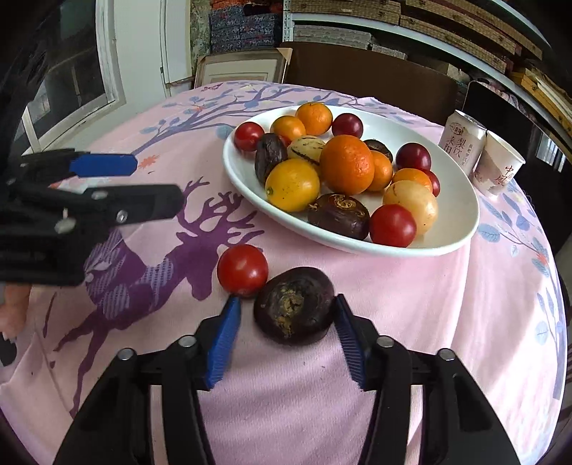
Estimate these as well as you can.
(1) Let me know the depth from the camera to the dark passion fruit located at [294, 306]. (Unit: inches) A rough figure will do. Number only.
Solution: 4
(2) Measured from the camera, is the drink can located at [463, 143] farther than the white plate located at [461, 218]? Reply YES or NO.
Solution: YES
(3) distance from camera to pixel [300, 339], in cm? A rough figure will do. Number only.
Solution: 10
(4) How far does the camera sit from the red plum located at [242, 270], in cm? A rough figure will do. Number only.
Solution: 12
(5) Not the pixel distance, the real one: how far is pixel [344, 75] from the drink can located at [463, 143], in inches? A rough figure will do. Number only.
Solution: 36
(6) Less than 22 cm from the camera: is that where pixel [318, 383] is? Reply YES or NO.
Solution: YES
